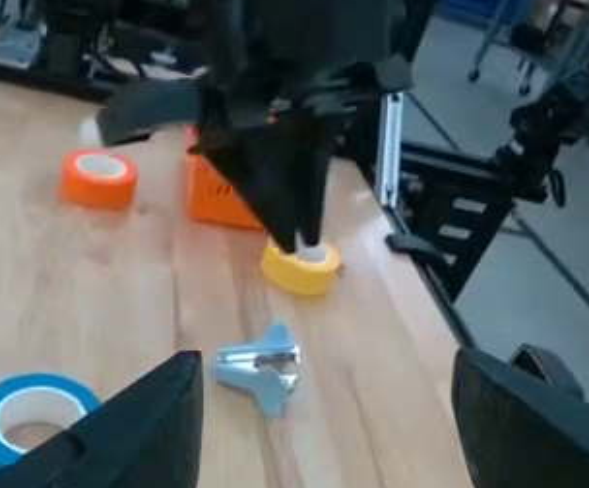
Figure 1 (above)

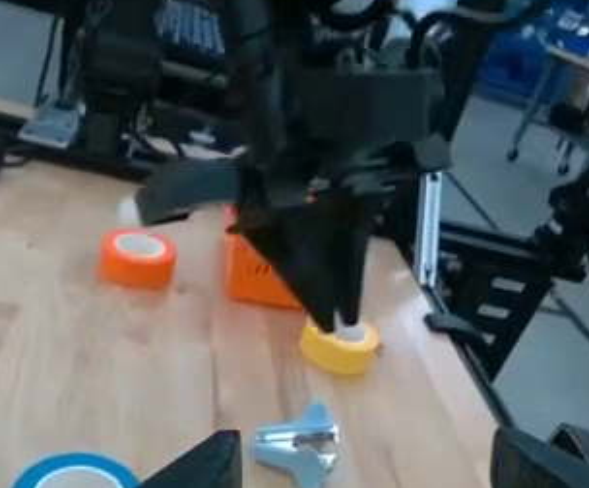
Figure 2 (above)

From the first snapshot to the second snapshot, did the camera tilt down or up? up
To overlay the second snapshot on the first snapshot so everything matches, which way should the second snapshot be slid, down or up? up
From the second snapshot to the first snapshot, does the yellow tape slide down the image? no
